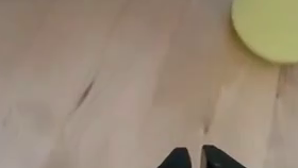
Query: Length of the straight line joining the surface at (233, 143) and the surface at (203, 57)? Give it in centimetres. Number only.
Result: 7
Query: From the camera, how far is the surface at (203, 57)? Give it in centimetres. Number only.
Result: 27
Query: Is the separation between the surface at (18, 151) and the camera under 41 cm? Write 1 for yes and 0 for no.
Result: 1
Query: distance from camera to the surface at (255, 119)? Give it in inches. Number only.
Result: 10
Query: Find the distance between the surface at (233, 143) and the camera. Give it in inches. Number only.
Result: 10
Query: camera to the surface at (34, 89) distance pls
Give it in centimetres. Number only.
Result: 22
